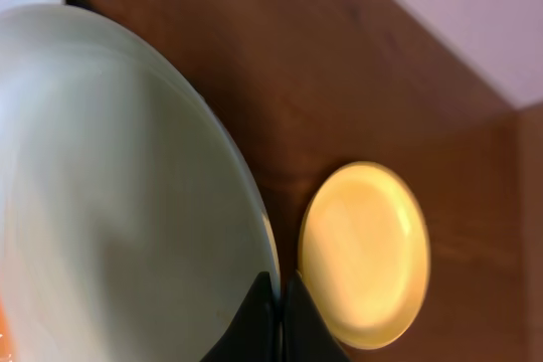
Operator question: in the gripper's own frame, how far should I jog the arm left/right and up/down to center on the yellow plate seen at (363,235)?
9.0 cm to the right; 12.1 cm down
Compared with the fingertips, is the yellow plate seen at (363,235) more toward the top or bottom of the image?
top
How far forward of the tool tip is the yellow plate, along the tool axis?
approximately 21.0 cm
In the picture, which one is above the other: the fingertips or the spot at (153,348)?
the fingertips
